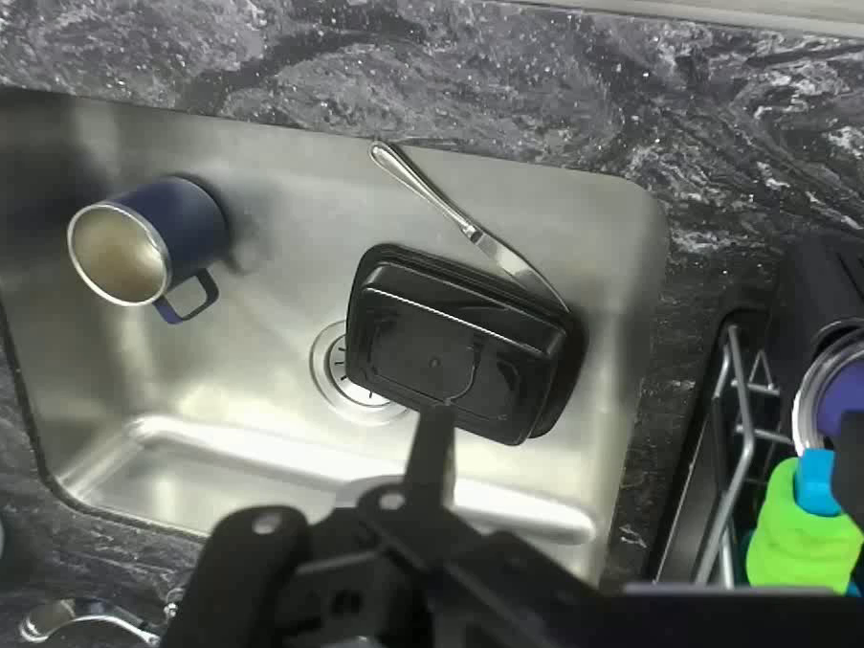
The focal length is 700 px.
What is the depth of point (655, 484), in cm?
50.1
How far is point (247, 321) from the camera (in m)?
0.704
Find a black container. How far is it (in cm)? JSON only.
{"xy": [463, 345], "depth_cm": 63.3}
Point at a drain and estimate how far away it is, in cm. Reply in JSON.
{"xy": [338, 388], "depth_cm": 72.4}
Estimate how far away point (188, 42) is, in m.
0.440
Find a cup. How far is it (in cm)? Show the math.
Pixel: (162, 235)
Edge pixels: (127, 306), (170, 178)
Apparent size = √((170 − 127)² + (306 − 178)²) = 135 px
Real size ≈ 11.9 cm
Distance from the camera = focal length × real size ÷ apparent size = 700 × 11.9 ÷ 135 = 61.7 cm
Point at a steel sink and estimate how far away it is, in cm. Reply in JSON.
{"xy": [261, 403], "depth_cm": 75.2}
